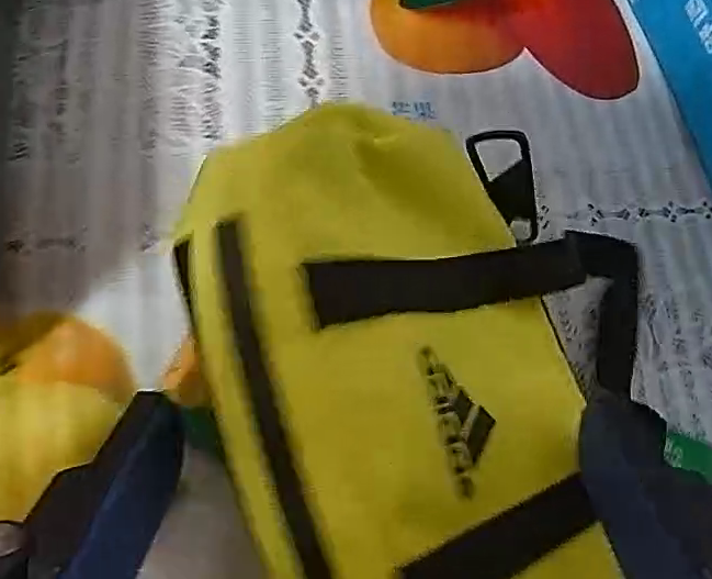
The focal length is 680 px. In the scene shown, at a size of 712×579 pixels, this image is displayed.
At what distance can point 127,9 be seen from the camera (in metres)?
0.158

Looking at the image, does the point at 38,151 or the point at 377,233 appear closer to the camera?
the point at 377,233

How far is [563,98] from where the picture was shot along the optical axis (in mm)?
175

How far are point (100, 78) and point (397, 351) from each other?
0.102m

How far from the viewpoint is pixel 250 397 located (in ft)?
0.335

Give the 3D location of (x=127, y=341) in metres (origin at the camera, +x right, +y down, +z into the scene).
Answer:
(-0.048, 0.011, 0.136)

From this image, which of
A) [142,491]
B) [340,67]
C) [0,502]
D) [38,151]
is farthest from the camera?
[340,67]

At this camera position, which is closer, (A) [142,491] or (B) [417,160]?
(A) [142,491]

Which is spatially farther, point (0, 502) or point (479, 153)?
point (479, 153)

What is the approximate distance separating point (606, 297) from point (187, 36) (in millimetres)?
124

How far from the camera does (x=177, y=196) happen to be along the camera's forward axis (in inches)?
5.80

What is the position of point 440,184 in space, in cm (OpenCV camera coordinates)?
(1.6, -2.0, 12.4)

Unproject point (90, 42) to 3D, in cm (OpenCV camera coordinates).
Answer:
(-6.8, -6.1, 15.4)

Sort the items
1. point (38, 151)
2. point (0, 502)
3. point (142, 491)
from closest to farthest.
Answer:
point (142, 491)
point (0, 502)
point (38, 151)

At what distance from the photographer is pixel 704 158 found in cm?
17.5

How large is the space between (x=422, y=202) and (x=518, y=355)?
33 millimetres

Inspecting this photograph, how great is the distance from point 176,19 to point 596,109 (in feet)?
0.386

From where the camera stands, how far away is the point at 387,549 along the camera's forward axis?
9.9 cm

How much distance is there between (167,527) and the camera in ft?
0.412

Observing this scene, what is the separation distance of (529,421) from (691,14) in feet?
0.422

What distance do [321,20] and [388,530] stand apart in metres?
0.128

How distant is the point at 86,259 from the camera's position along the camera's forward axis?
0.458 feet

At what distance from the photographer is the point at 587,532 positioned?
0.110 metres
